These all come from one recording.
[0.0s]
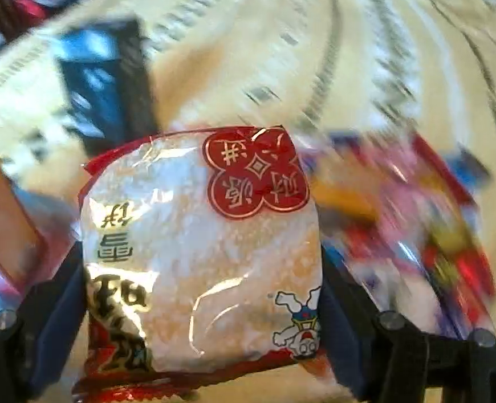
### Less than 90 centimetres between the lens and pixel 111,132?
Yes.

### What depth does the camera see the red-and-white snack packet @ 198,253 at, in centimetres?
10.1 centimetres.

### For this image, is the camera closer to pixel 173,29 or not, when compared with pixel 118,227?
No.

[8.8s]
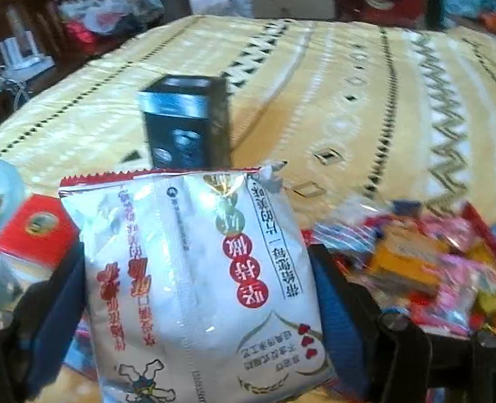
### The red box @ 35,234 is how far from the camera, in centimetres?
26.3 centimetres.

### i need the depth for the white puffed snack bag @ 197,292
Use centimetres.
9.8 centimetres.

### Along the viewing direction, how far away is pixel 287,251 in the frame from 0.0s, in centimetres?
10.3 centimetres.

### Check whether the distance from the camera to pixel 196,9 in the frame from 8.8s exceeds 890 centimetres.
No.

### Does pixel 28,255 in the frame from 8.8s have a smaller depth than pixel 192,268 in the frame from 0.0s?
No.

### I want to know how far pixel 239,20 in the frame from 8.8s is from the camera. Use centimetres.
122.7 centimetres.

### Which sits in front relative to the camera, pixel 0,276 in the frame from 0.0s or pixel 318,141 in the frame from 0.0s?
Pixel 0,276 in the frame from 0.0s.

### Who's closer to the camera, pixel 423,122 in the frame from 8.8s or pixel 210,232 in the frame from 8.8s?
Pixel 210,232 in the frame from 8.8s.

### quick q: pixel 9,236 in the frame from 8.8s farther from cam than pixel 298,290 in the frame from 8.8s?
Yes.

